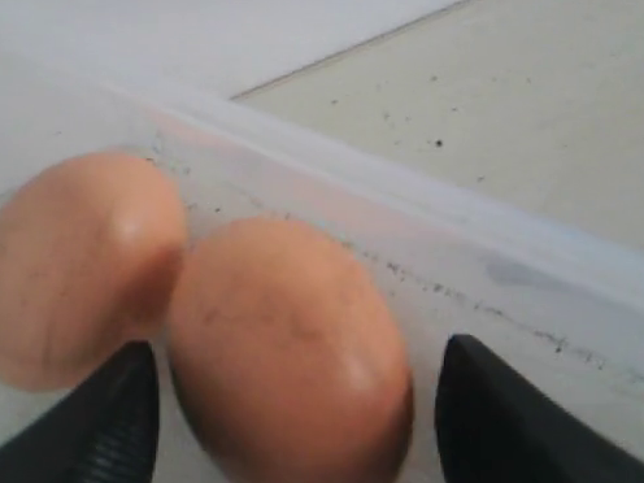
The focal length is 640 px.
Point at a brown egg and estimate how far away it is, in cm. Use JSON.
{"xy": [291, 370], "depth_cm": 10.0}
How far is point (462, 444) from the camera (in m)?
0.107
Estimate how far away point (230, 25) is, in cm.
17.2
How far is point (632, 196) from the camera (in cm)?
13.6
